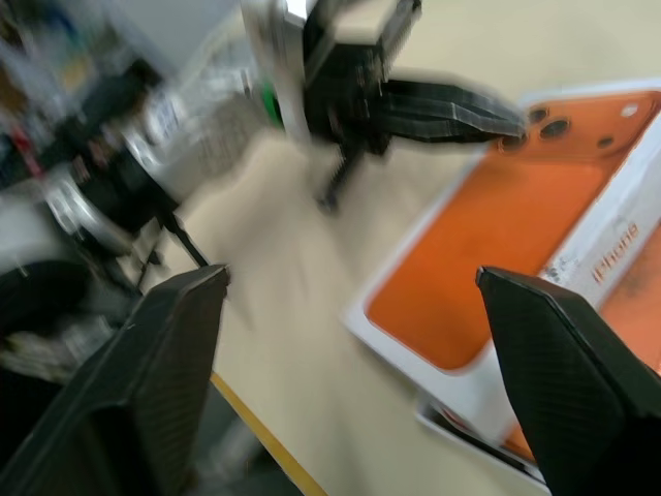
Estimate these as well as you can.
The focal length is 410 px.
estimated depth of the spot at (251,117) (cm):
26.0
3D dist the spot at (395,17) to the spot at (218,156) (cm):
13.5
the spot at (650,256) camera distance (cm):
15.4
